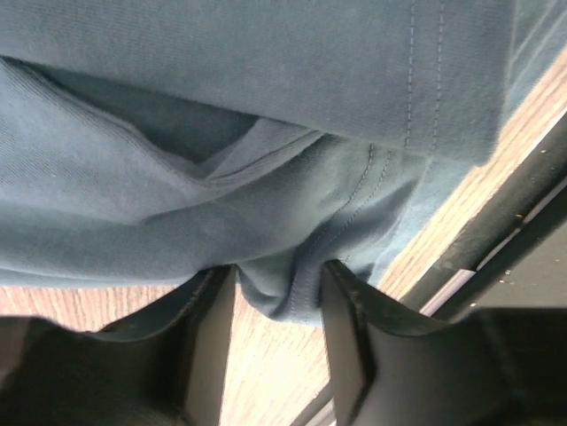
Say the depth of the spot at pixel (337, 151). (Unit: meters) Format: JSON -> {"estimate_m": 0.110}
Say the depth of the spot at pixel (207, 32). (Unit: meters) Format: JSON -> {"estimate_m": 0.081}
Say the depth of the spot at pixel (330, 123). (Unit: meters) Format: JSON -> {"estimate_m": 0.096}
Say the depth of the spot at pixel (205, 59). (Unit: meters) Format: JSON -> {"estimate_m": 0.085}
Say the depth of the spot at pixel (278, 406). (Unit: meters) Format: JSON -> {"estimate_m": 0.284}
